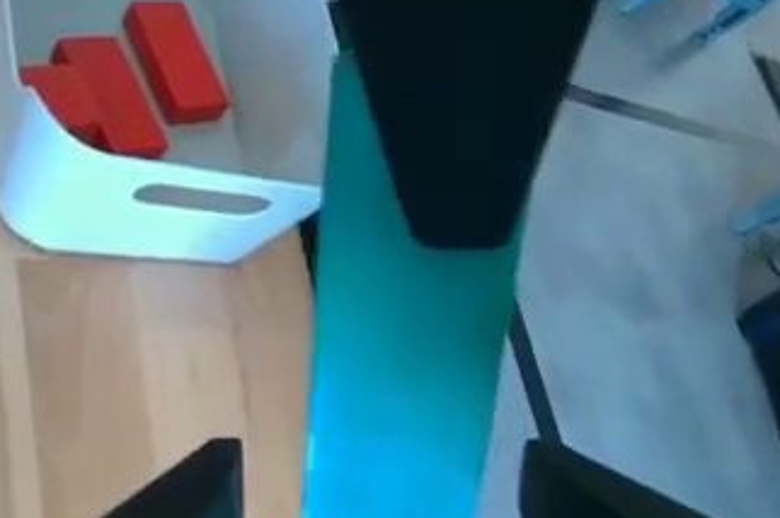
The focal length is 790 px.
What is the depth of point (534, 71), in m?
0.071
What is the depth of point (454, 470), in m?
0.102
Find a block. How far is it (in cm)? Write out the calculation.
Location: (158, 22)
Edges: (148, 1), (202, 120)
Size in the image = √((202 - 148)² + (120 - 1)²) = 131 px
Physical size ≈ 6.4 cm
Distance from the camera = focal length × physical size / size in the image = 790 × 6.4 / 131 = 38.6 cm
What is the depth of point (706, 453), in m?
2.005
